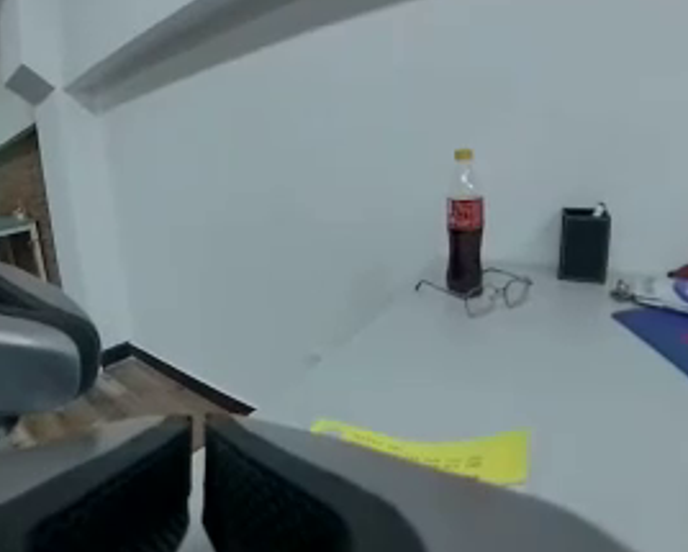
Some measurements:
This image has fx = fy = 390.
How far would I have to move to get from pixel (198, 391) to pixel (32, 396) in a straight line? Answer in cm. 173.7 centimetres
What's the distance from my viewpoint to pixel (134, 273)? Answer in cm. 171.0 centimetres
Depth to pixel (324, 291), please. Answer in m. 1.152 metres
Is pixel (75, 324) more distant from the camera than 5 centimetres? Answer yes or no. Yes
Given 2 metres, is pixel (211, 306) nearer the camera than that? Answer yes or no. Yes
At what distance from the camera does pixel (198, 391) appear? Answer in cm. 165.8 centimetres
